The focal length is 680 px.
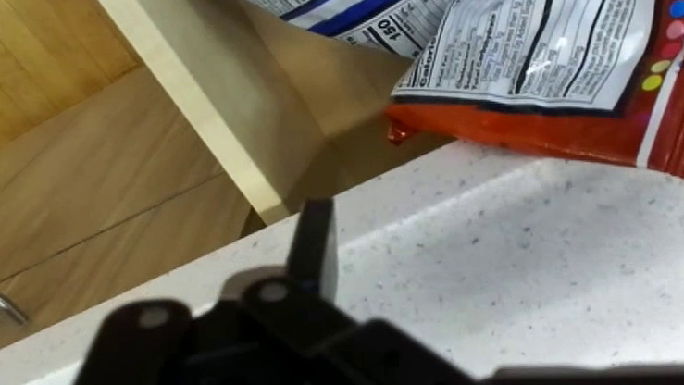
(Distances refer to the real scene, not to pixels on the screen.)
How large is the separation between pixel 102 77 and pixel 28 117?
164 millimetres

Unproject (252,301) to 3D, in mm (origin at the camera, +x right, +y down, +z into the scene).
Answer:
(-15, 18, 116)

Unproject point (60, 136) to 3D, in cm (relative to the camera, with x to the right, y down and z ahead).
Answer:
(-35.4, -7.2, 88.3)

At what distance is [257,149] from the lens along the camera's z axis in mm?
284

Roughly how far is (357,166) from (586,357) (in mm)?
167

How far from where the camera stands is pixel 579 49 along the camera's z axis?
0.676 feet

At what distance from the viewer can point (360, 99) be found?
0.352 meters

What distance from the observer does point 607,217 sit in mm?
205

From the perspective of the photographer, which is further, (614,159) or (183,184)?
(183,184)

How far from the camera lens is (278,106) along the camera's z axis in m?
0.319

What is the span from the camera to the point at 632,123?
0.188m

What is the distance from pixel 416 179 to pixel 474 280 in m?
0.039

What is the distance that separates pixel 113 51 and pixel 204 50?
0.889m

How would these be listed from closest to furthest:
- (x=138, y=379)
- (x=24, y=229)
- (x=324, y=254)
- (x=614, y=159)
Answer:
(x=138, y=379) < (x=324, y=254) < (x=614, y=159) < (x=24, y=229)

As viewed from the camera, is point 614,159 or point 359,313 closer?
point 614,159

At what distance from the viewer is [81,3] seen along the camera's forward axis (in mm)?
1065

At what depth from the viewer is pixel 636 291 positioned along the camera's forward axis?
218 millimetres

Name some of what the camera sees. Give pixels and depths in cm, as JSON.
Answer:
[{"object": "drawer", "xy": [150, 23], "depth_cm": 25.6}]
